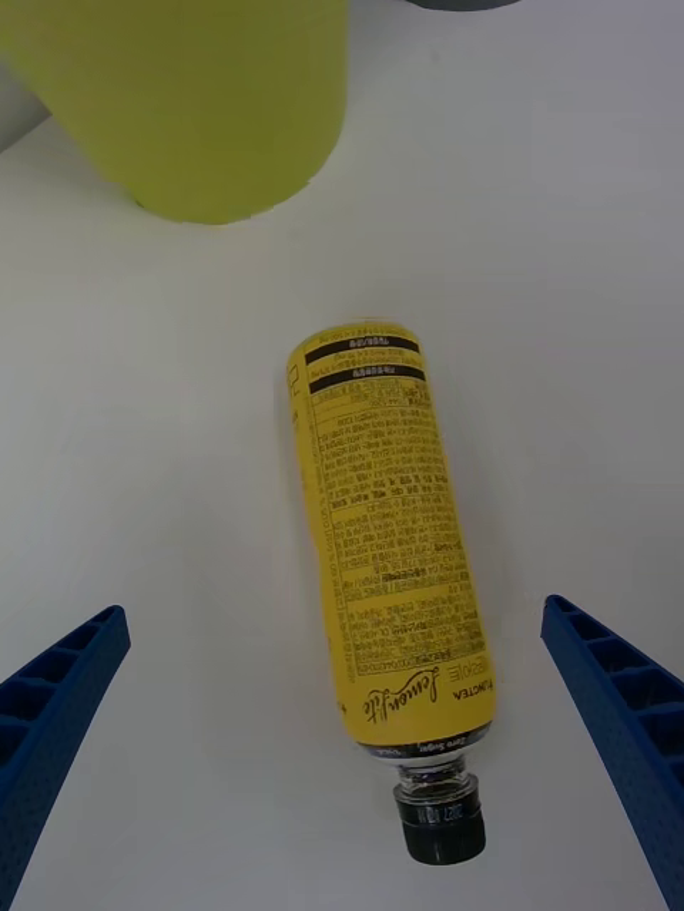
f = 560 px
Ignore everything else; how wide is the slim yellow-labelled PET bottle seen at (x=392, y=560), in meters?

About 0.060 m across.

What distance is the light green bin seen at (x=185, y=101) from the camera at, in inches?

The camera is 9.6 in from the light green bin seen at (x=185, y=101).

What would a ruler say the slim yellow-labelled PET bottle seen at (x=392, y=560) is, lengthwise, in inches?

I'd say 8.1 in.

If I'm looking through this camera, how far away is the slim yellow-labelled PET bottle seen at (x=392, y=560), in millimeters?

206 mm from the camera.

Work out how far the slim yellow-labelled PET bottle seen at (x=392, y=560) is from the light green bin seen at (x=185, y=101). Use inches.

Somewhere around 8.5 in.

